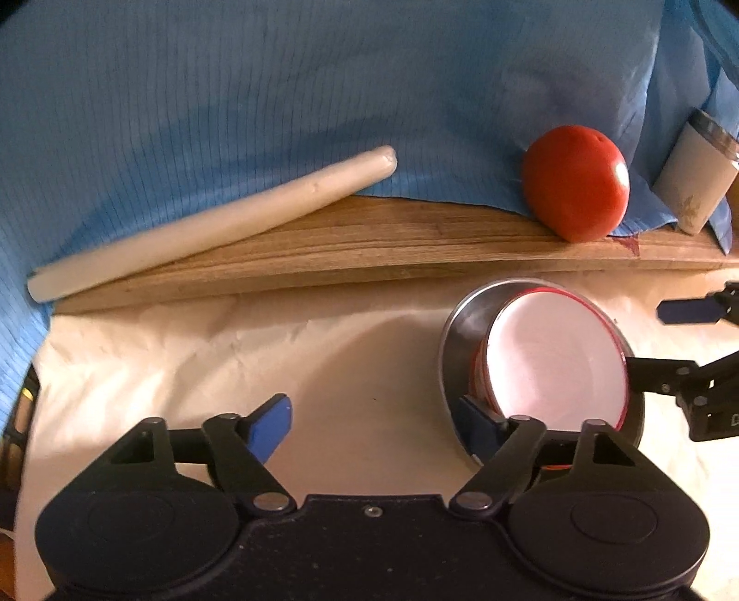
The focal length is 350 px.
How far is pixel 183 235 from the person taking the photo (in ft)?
0.505

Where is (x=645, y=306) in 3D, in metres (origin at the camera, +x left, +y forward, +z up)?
(-0.246, 0.239, 0.011)

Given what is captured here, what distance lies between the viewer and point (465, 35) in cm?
13.4

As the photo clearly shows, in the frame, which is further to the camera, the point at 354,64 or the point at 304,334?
the point at 304,334

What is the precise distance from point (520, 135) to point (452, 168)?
0.164 ft

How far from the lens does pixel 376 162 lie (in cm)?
18.4

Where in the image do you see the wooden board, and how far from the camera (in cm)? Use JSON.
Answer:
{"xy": [370, 241], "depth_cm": 17.7}

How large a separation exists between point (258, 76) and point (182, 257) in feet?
0.342

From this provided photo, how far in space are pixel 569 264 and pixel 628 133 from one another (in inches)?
5.13

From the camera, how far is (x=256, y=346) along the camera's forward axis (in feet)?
0.666

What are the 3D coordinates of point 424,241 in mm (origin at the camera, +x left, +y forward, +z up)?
(-27, 179, 41)

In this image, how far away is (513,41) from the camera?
127 millimetres

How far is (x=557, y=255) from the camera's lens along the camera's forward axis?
180 mm

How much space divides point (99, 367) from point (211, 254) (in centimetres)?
12.4

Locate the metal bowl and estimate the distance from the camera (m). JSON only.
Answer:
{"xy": [455, 333], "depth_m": 0.156}

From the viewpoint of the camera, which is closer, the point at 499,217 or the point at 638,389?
the point at 638,389

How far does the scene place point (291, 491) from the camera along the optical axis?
16.1 centimetres

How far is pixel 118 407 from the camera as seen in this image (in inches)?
6.76

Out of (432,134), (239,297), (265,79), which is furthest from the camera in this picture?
(239,297)
